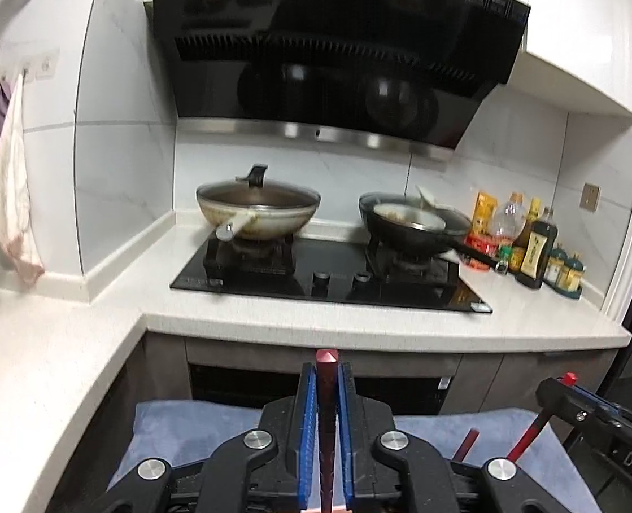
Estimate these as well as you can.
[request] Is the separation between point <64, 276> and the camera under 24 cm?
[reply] no
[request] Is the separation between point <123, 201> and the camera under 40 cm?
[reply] no
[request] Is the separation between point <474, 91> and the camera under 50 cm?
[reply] no
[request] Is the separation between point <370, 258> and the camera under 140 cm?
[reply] yes
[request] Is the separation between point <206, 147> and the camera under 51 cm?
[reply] no
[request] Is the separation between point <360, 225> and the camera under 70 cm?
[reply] no
